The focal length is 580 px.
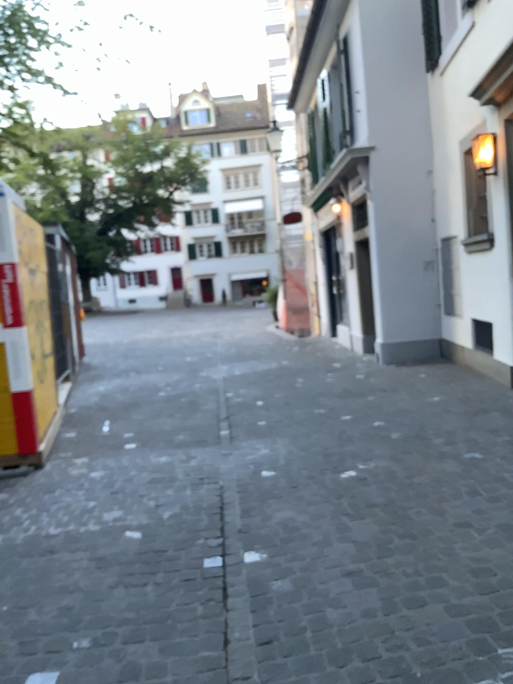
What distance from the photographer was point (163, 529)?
3197mm

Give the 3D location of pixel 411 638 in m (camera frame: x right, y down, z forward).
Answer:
(0.54, 1.06, 2.01)

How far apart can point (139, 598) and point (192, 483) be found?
56.2 inches

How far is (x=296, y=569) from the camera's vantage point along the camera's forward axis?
2.60m

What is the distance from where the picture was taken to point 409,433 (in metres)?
4.35

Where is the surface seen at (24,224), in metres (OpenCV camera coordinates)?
(-1.90, -0.90, 4.73)

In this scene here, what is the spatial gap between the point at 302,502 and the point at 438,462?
3.17 ft

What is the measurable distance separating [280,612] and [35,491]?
2329 millimetres

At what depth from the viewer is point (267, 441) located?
4816mm

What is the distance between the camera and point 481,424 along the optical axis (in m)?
4.33

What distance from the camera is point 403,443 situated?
13.6 ft

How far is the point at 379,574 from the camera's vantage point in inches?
96.3

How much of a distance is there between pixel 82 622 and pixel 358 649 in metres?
1.11

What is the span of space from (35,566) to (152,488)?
108 centimetres

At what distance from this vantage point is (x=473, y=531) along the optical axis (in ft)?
8.87

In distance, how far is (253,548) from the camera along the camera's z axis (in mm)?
2861

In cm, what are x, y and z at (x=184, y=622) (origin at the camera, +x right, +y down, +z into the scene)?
(-28, 115, 230)
